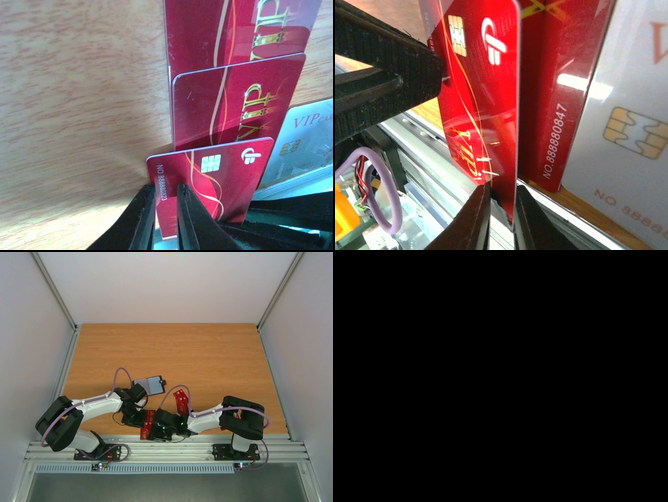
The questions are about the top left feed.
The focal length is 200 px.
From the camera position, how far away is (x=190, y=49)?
6.2 centimetres

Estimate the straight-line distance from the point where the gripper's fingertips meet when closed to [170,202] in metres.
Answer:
0.009

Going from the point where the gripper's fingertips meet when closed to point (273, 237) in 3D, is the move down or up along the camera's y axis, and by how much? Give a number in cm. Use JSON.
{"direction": "down", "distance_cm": 2.5}

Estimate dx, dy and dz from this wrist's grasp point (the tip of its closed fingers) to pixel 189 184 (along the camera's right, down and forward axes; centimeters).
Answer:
(1.1, -0.5, 0.2)

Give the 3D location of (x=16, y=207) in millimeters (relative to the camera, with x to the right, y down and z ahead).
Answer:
(-57, 32, 77)

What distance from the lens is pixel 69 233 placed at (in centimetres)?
9.6

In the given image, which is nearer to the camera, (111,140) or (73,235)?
(111,140)

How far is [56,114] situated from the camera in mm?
61

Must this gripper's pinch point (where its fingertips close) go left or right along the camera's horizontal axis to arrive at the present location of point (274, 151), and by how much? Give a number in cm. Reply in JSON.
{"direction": "right", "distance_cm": 5.8}

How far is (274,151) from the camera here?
108 millimetres

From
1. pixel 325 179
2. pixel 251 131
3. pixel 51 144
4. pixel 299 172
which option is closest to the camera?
pixel 51 144

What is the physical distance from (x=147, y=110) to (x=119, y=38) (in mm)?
25

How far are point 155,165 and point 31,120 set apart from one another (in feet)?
0.155

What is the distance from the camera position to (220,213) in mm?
120

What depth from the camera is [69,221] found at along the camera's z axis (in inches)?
3.59

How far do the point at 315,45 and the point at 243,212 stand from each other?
97mm

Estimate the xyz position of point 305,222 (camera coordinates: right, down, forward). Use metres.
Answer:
(0.074, 0.052, 0.106)

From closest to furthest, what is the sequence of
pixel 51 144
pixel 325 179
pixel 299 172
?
pixel 51 144, pixel 299 172, pixel 325 179

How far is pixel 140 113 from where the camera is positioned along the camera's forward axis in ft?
0.230

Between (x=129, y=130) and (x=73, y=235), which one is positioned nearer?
(x=129, y=130)

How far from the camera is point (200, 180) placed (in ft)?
0.318

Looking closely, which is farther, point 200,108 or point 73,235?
point 73,235

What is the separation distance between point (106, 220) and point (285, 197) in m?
0.130

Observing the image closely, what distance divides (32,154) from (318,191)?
203 millimetres

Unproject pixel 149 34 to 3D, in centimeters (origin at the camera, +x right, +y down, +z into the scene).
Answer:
(-0.4, -2.5, 5.6)

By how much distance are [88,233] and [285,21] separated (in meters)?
0.123

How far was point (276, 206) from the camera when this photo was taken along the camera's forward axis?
0.117m
